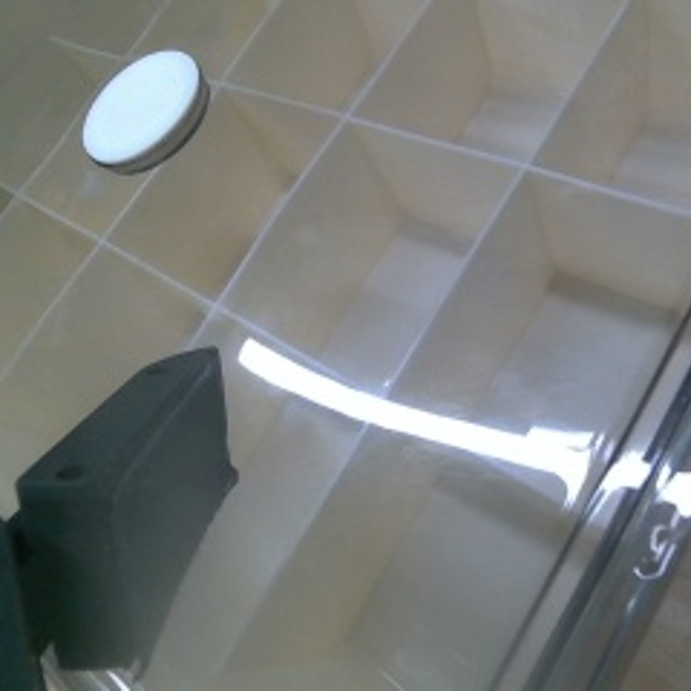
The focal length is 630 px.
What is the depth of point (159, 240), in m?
0.201
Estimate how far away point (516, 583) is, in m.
0.156
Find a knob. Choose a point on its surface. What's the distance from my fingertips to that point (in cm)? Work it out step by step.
Where the fingertips would meet: pixel (463, 381), depth ≈ 11.2 cm
Knob: pixel (145, 110), depth ≈ 15.1 cm
Ahead = object depth - fingertip depth = 15.1 - 11.2 = 3.9 cm
Right of the fingertips ≈ -7.4 cm
Down from the fingertips ≈ -6.3 cm
Distance = sqrt(ahead^2 + right^2 + down^2) = sqrt(3.9^2 + (-7.4)^2 + (-6.3)^2) = 10.5 cm
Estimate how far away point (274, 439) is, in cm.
19.2
